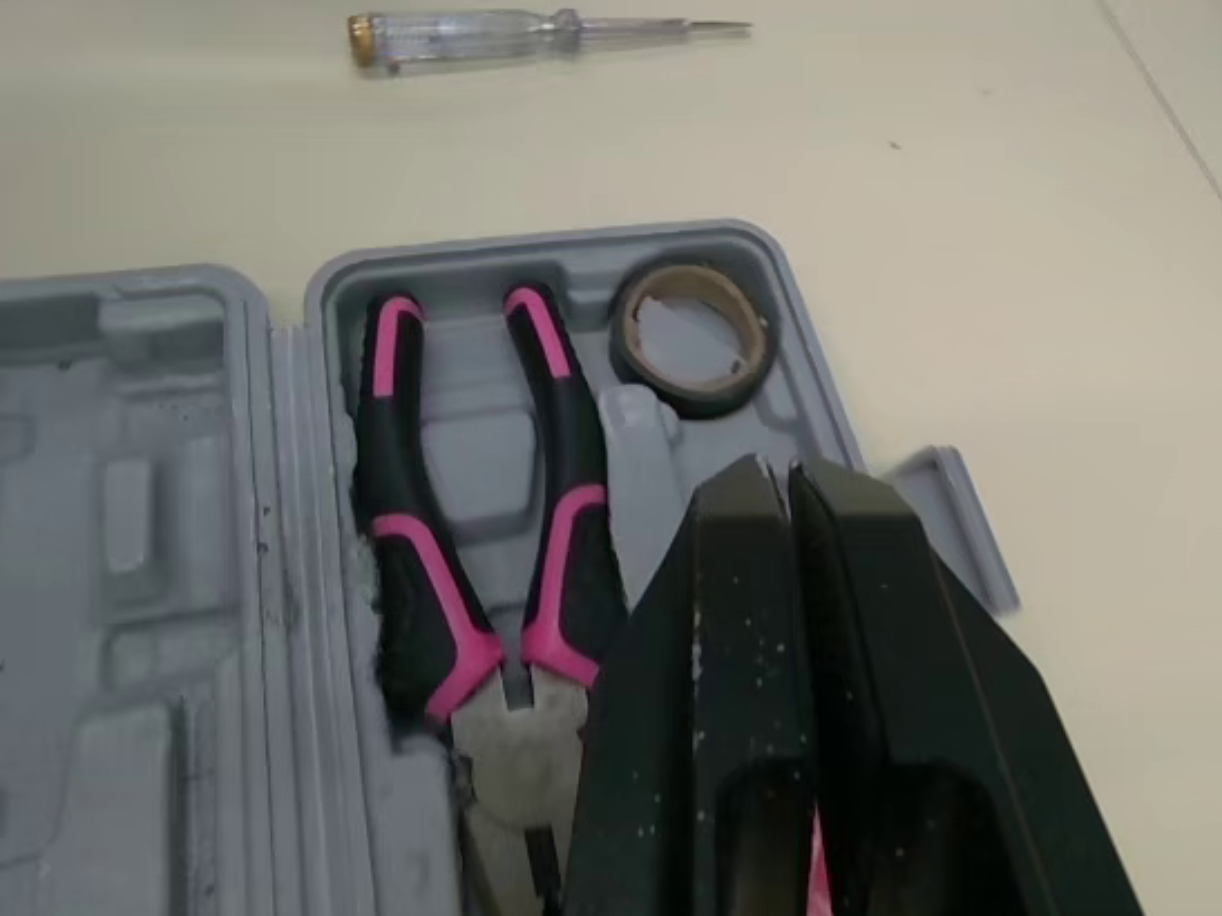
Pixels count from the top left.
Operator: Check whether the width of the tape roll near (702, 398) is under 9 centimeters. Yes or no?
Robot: yes
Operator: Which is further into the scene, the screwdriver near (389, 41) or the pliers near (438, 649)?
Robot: the screwdriver
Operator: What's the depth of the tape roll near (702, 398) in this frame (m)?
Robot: 0.210 meters
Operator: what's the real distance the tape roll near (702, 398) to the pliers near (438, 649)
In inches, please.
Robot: 3.3 inches
